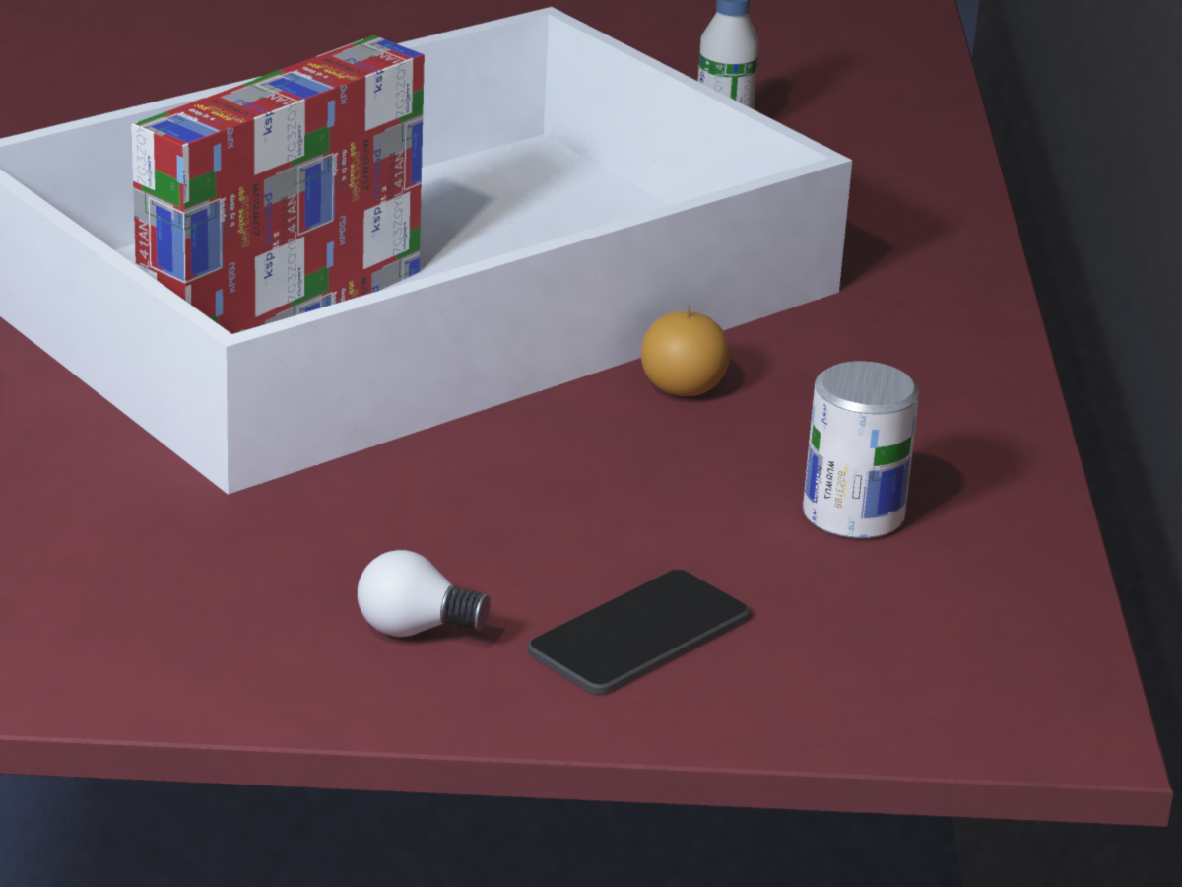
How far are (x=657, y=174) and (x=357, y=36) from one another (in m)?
0.455

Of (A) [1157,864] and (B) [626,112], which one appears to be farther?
(B) [626,112]

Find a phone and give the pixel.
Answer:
[637, 631]

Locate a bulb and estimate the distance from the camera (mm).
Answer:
(416,596), 1959 mm

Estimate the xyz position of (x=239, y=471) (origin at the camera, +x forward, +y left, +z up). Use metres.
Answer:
(2.141, 0.253, -0.020)

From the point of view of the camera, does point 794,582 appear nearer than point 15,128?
Yes

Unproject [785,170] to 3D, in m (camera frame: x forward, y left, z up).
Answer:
(2.471, -0.162, 0.227)

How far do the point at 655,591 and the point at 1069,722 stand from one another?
0.297 m

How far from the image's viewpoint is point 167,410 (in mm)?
2182

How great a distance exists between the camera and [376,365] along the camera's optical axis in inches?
85.94

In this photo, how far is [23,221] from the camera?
90.04 inches

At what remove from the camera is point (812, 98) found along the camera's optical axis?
284.4cm

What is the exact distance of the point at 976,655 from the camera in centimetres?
200.6

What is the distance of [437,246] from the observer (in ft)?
8.238

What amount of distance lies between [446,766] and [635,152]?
0.889 m

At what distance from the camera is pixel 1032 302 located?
2.482 m

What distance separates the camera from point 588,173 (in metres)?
2.657

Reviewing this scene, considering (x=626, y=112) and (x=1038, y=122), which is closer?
(x=626, y=112)

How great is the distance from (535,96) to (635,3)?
375 mm
